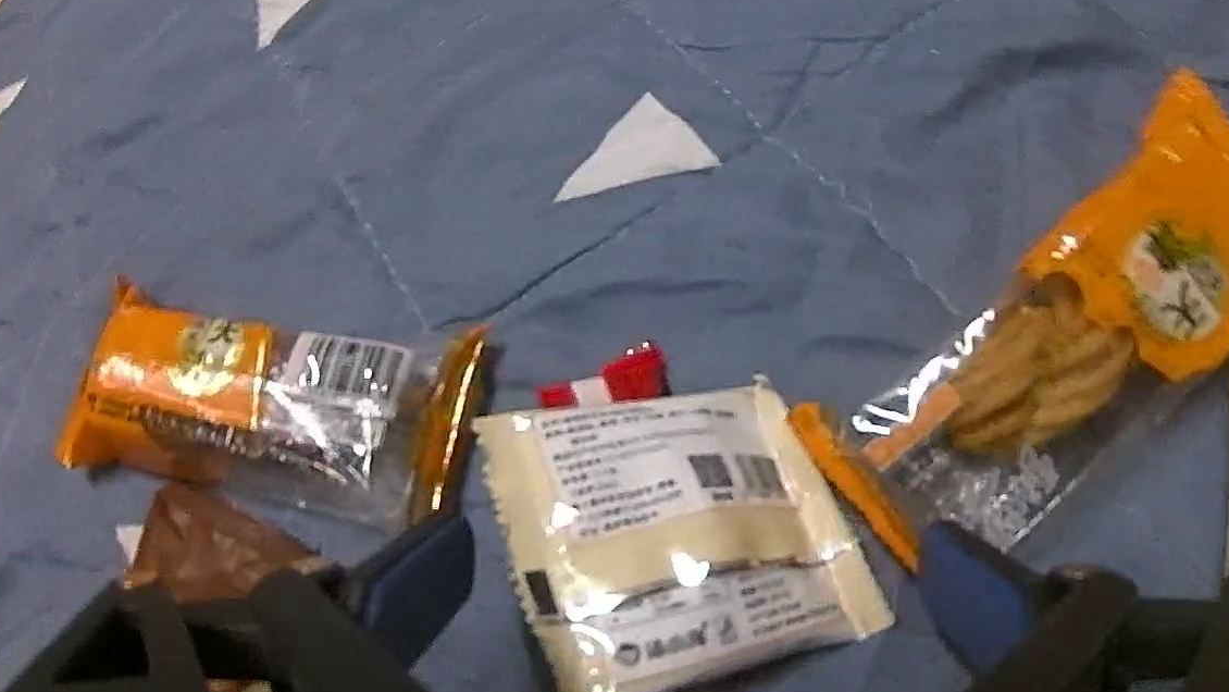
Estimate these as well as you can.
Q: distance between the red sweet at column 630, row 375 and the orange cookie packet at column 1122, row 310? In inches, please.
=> roughly 4.2 inches
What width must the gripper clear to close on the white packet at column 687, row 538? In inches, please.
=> roughly 2.6 inches
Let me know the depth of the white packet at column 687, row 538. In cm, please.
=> roughly 15.0 centimeters
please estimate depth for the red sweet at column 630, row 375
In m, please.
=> roughly 0.183 meters
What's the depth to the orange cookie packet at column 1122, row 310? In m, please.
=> roughly 0.147 meters
